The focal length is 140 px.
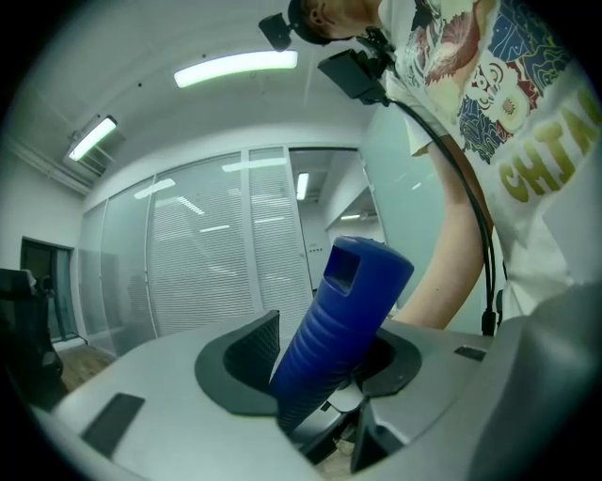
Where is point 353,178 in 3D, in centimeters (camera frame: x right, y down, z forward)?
(98.3, -128.7, 275.1)

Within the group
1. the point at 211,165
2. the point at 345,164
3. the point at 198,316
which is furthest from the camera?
the point at 345,164

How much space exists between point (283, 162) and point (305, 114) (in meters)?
0.94

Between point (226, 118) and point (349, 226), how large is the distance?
4.76m

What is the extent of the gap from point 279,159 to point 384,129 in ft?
3.74

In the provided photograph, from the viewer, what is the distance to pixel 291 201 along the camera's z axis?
1.37 metres

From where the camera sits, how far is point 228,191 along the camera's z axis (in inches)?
51.49

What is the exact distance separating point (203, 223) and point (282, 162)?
1037 mm

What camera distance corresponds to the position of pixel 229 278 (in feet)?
3.85

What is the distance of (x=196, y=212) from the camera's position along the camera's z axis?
4.031 ft

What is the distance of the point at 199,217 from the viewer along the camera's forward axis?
1226 mm

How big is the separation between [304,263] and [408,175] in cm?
122.3

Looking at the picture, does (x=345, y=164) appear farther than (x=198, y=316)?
Yes

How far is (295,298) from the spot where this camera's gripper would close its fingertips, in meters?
1.21

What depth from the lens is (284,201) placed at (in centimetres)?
136.1

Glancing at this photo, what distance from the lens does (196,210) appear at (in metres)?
1.23

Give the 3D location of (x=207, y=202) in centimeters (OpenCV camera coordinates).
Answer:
(-101.0, -38.0, 126.1)

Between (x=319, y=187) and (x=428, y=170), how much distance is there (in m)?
4.17

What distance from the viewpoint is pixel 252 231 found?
126.9 centimetres

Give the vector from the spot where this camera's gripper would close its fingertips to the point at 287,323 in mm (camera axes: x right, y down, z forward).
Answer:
(-176, 706, 1052)

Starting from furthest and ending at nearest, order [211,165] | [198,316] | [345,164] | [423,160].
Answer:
1. [345,164]
2. [211,165]
3. [198,316]
4. [423,160]

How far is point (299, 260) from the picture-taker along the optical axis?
4.199 feet

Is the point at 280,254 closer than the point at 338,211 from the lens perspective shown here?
Yes

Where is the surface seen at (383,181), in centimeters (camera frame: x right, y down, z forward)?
(82.0, -61.5, 134.2)

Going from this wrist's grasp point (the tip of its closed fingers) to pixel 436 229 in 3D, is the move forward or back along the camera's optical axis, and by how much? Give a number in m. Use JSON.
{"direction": "forward", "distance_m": 0.754}

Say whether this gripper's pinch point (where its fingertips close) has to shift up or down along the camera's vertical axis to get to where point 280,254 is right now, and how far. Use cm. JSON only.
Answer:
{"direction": "down", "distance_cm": 8.0}

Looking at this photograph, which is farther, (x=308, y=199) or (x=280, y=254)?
(x=308, y=199)
